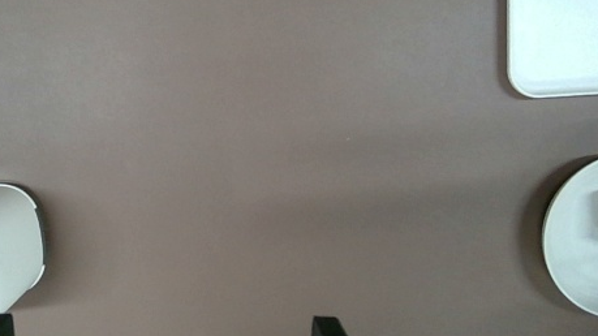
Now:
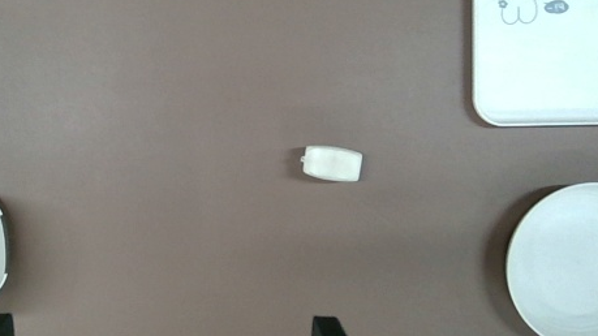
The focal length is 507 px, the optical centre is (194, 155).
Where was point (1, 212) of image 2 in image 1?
[36, 205]
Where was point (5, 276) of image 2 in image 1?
[43, 268]
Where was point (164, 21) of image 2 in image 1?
[189, 4]
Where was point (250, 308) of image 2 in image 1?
[286, 288]
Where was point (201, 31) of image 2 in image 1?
[227, 13]
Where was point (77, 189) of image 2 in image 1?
[109, 179]
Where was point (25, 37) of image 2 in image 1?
[48, 27]
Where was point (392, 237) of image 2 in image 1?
[427, 214]
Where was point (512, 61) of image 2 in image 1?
[548, 30]
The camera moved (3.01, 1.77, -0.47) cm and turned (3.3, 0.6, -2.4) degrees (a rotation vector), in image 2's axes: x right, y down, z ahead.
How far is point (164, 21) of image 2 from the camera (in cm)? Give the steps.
Match in image 1: (189, 4)
Lens distortion: small
Without the rotation = (189, 4) rotated by (-3.3, -0.6, 2.4) degrees = (189, 35)
Shift in x = 189 - 164 = 25 px
Pixels from centre = 189 - 194 = -5 px
Depth = (focal length * move right - pixels from centre * move ahead) / shift = (507 * 3.01 - (-5) * (-0.47)) / 25 = (1526.07 - 2.35) / 25 = 1523.72 / 25 = 60.9 cm
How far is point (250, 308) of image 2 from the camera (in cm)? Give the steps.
Match in image 1: (286, 288)
Lens distortion: small
Without the rotation = (286, 288) rotated by (-3.3, -0.6, 2.4) degrees = (276, 323)
Shift in x = 276 - 250 = 26 px
Pixels from centre = 276 - 194 = 82 px
Depth = (focal length * move right - pixels from centre * move ahead) / shift = (507 * 3.01 - 82 * (-0.47)) / 26 = (1526.07 - (-38.54)) / 26 = 1564.61 / 26 = 60.2 cm
